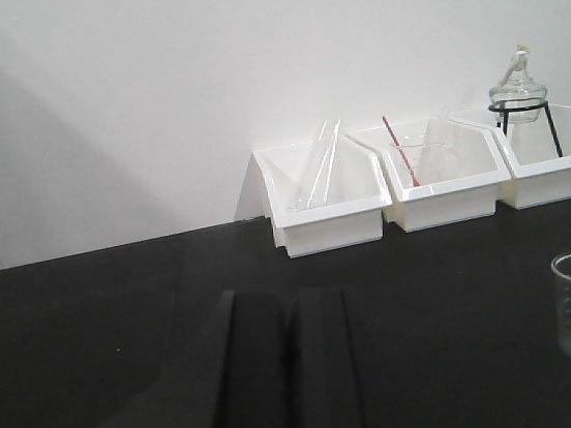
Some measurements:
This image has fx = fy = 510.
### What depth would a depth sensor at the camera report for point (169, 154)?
approximately 80.9 cm

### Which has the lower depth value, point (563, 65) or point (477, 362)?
point (477, 362)

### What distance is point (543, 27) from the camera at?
approximately 86.1 cm

